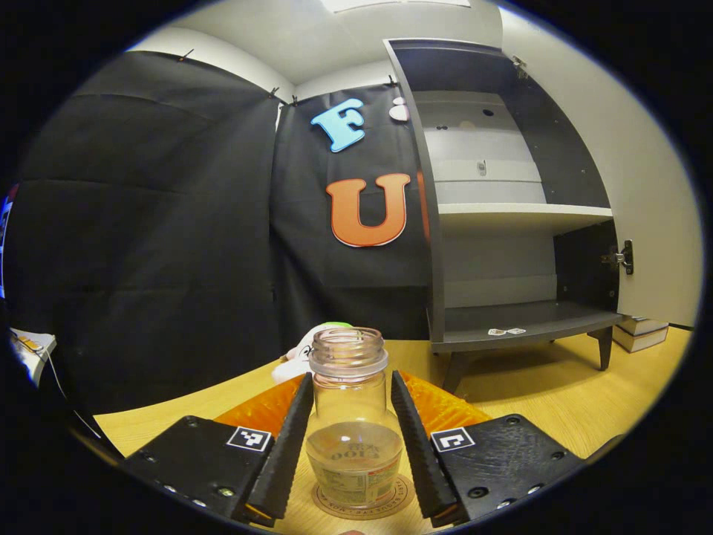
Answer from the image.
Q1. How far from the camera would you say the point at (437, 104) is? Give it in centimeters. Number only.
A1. 55.2

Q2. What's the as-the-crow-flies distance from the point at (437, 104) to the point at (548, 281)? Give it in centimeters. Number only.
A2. 67.4

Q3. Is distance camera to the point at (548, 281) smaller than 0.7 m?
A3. Yes

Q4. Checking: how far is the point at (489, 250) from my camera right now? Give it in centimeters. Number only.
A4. 49.6

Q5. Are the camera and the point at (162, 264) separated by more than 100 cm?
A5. No

